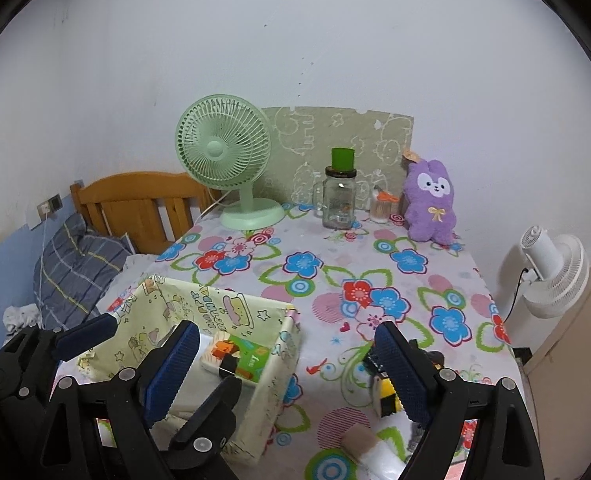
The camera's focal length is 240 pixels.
Operator: Does the gap between the lens and point [225, 95] exceed 840 mm? Return a boolean.
Robot: false
Operator: If I'm looking through this camera, how far away is point [464, 265], in mm? No need to be exact. Number only.
Robot: 434
Operator: Estimate depth: point [326, 81]. Use mm. No need to be exact. Number only.
Robot: 520
